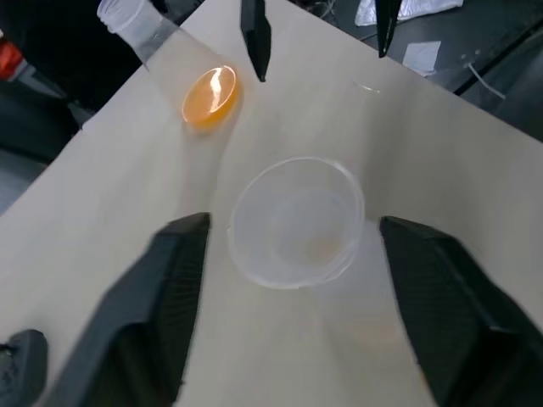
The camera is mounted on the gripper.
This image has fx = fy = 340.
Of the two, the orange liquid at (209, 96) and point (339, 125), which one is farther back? The orange liquid at (209, 96).
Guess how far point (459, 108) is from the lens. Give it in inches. 11.3 in.
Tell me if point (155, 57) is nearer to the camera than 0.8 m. Yes.
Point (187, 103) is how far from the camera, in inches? 19.0 in.
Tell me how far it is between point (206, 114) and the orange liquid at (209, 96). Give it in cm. 2.5 cm.
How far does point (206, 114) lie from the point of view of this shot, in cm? 45.7 cm.
